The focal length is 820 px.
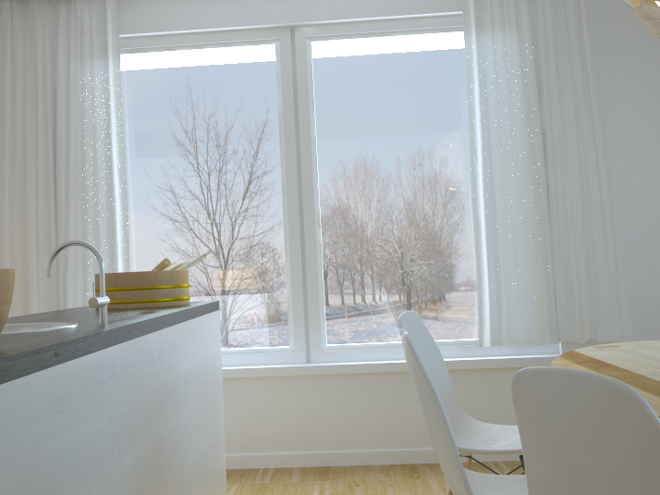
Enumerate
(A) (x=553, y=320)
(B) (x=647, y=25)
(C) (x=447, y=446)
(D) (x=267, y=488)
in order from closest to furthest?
(C) (x=447, y=446)
(B) (x=647, y=25)
(D) (x=267, y=488)
(A) (x=553, y=320)

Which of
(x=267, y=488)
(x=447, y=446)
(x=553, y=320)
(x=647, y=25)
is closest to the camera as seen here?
(x=447, y=446)

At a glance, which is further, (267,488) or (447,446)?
(267,488)

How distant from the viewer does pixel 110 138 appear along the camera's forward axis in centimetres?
451

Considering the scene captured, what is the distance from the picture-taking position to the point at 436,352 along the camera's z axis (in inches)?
121

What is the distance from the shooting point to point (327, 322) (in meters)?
4.63

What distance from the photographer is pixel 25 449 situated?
134cm

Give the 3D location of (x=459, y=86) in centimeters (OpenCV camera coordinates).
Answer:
(74, -91, 466)

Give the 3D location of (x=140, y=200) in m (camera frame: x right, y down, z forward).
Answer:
(-1.10, -0.27, 4.67)

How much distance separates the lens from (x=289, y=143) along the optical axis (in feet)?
15.2

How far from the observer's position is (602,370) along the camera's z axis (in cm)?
250

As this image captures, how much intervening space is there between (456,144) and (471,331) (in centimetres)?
105

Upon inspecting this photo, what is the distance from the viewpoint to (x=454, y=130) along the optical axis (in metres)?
4.65

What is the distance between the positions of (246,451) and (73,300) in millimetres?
1257

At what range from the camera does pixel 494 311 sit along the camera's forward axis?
14.5 feet

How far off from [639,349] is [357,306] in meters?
1.87

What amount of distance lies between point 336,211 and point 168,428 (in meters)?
2.40

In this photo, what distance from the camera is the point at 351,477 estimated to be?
14.0 feet

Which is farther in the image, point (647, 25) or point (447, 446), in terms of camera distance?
point (647, 25)

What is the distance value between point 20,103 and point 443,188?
2454 mm

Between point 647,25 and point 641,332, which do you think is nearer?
point 647,25

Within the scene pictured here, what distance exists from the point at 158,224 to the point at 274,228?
668 mm

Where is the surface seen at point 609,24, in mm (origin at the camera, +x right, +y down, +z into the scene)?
(1542, -1232, 4560)
